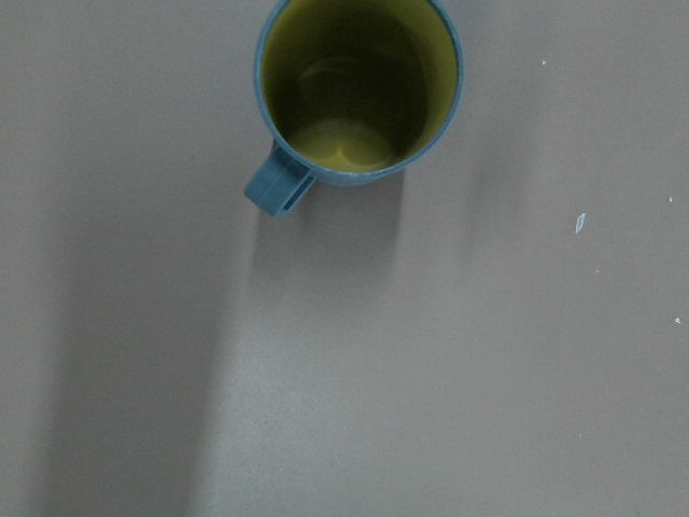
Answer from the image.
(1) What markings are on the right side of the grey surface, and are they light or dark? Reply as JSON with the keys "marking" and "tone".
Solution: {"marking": "small scattered specks", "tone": "light"}
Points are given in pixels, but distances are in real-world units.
(2) Based on this photo, what's the distance between pixel (268, 97) and pixel (391, 419)?
Solution: 203 mm
(3) Which of the slate-blue cup at pixel (360, 92) and pixel (268, 97) is at the greater distance from the camera?
Solution: the slate-blue cup at pixel (360, 92)
(4) I want to know how far pixel (511, 379) is from the camera.
Solution: 314 mm
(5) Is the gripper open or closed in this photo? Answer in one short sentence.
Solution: No gripper can be seen in the photo, so it isn't possible to tell.
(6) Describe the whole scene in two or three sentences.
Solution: A blue mug with a yellowish inside stands on a plain grey surface, seen from above near the top of the view. Its handle points towards the lower left. Soft shadows fall across the surface, and a few tiny pale specks are scattered on the right.
(7) Depth of pixel (60, 74) from the viewer?
Solution: 278 mm
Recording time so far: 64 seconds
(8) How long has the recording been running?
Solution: 64 seconds
